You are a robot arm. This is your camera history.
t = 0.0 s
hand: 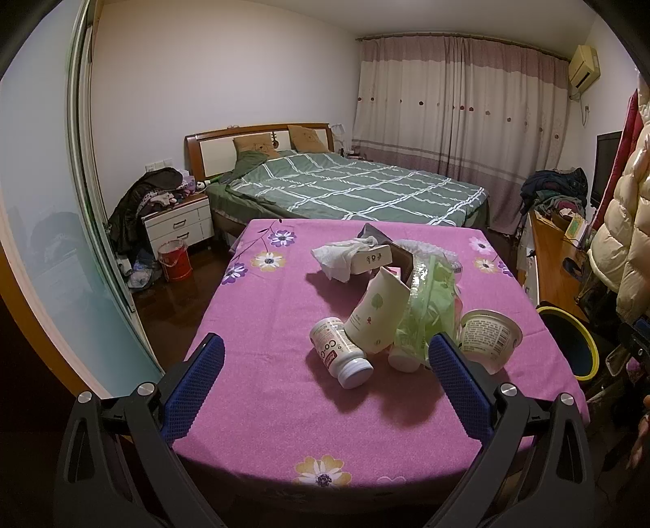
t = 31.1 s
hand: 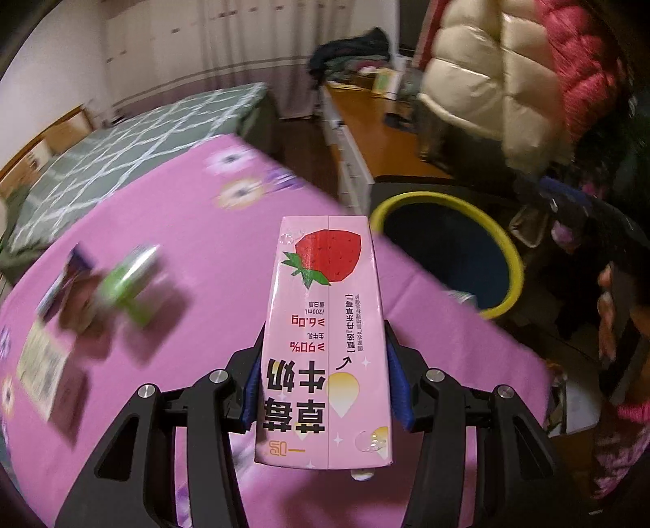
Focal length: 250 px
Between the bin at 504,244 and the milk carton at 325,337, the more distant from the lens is the bin.
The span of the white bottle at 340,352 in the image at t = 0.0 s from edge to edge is 1.6 inches.
